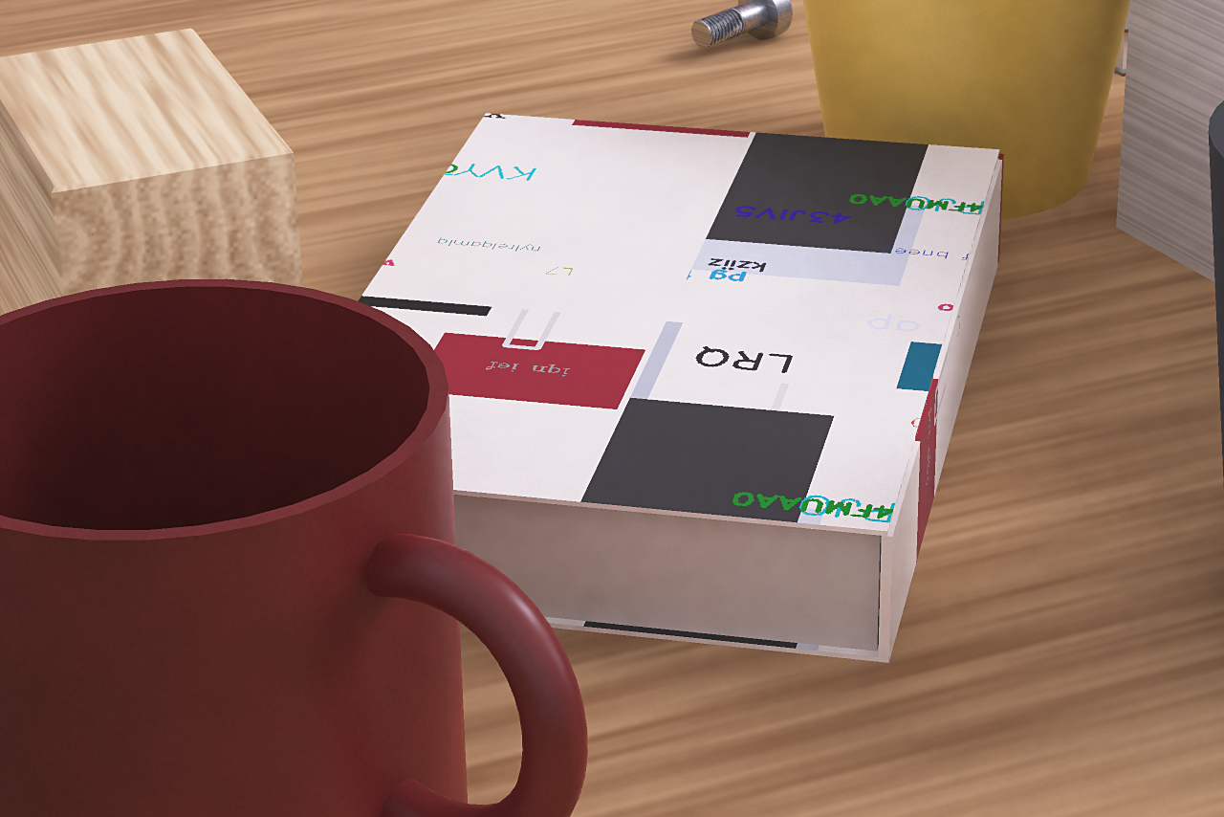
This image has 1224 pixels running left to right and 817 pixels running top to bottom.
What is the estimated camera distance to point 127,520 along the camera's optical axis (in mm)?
558

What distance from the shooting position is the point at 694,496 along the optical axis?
0.580m

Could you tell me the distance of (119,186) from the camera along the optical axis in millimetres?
624

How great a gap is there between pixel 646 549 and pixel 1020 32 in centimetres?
20.1

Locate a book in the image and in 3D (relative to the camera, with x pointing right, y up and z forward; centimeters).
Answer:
(701,368), at (1.8, 0.8, 62.6)

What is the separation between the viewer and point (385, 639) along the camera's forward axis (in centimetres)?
49.1

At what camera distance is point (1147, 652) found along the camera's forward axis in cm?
58.2

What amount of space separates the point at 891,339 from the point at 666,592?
84 mm

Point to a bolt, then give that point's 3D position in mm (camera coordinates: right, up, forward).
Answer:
[744,21], at (36, 105, 853)

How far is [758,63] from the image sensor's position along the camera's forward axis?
84.9cm

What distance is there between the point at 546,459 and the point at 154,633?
138 millimetres

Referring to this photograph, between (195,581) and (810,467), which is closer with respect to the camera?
(195,581)

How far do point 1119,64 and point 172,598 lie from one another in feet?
1.437

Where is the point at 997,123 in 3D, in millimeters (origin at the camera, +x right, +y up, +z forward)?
(91, 67, 738)

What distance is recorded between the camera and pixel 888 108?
74.3 cm

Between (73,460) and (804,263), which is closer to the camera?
(73,460)

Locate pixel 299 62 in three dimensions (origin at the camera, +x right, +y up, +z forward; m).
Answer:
(-0.085, 0.094, 0.855)

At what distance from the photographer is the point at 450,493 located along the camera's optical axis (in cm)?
50.8

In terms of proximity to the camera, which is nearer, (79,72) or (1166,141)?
(79,72)
